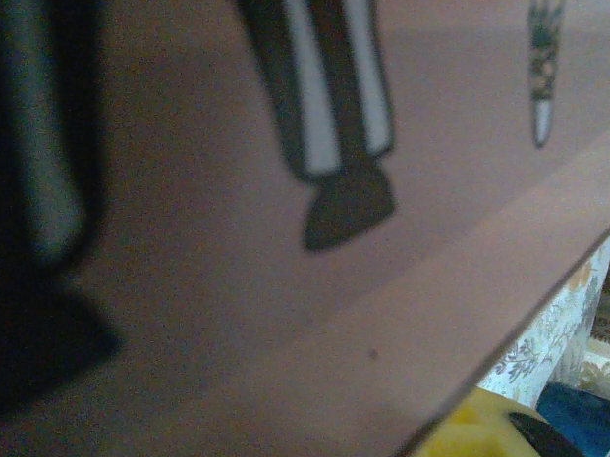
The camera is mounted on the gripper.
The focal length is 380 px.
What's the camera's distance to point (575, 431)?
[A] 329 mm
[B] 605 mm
A
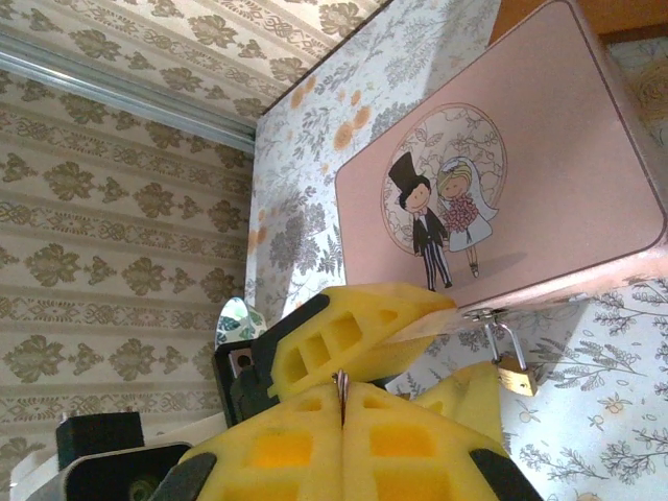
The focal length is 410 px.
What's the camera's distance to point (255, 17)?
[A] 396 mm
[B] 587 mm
B
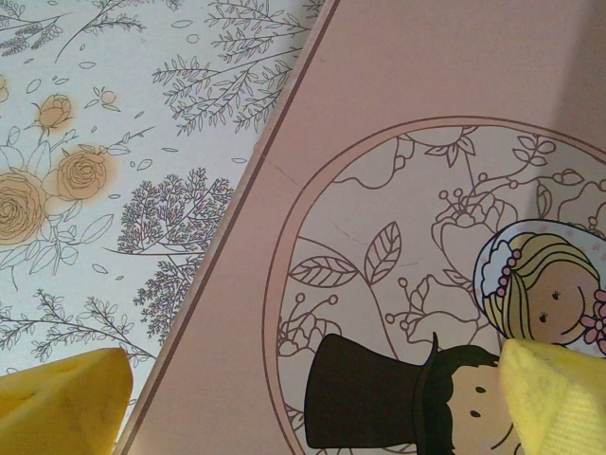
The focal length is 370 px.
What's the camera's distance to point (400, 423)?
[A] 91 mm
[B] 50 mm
A
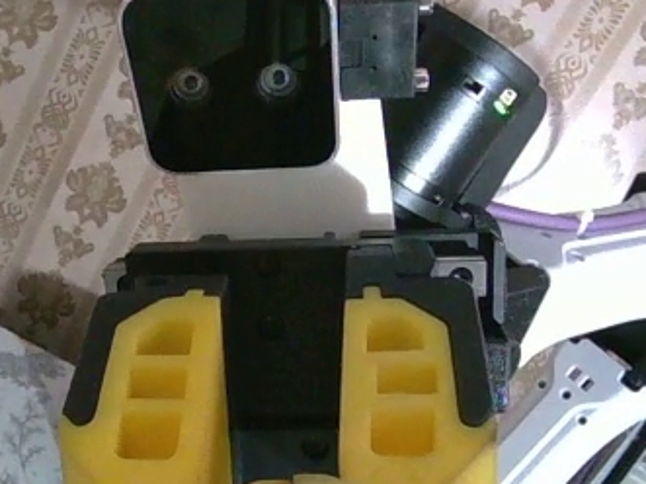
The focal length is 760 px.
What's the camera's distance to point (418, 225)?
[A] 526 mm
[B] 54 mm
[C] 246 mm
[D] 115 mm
C
